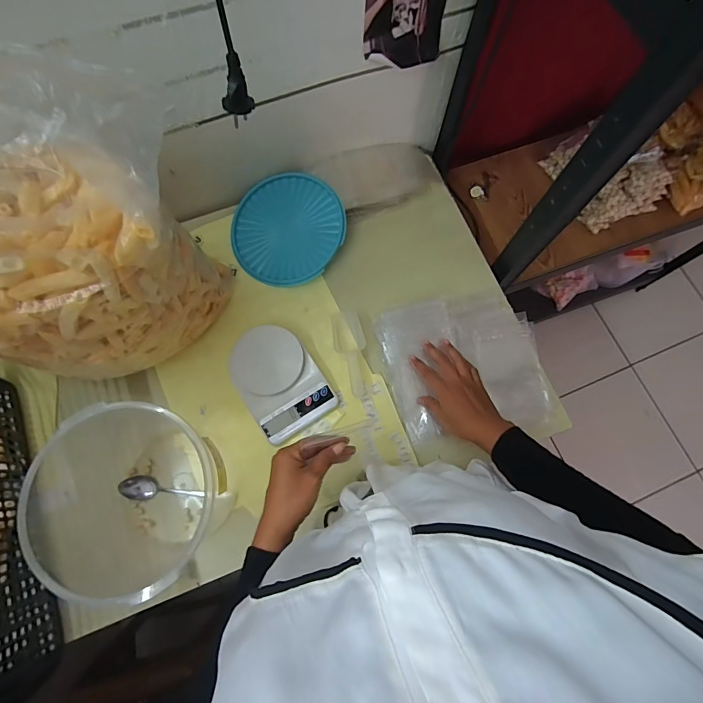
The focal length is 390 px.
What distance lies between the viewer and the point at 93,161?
14.91 inches

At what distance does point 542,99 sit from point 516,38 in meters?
0.104

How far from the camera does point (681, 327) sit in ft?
4.875

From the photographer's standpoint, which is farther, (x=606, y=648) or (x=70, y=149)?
(x=70, y=149)

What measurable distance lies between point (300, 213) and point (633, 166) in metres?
0.659

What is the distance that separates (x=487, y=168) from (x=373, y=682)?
36.47 inches

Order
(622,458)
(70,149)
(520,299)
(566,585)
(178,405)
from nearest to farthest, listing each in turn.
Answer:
1. (566,585)
2. (70,149)
3. (178,405)
4. (520,299)
5. (622,458)

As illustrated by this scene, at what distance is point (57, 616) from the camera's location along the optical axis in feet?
1.885

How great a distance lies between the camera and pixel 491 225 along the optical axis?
0.846 metres

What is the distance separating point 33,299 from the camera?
0.355m

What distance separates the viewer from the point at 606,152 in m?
0.433

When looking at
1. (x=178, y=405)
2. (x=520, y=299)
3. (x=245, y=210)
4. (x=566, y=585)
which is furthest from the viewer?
(x=520, y=299)

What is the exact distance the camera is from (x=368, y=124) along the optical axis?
2.377 feet

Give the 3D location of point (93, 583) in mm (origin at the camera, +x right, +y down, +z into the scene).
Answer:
(-385, 346, 584)

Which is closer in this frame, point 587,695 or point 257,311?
point 587,695

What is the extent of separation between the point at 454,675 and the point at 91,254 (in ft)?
1.290

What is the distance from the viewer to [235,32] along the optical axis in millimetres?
479

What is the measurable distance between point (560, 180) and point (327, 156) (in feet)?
1.354

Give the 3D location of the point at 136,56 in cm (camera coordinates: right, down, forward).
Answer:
(-25.1, -34.4, 45.5)

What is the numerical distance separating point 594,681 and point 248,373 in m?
0.543

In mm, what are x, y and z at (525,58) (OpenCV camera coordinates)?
(278, -468, 622)

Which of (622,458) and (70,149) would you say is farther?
(622,458)

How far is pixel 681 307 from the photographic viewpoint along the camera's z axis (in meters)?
1.494
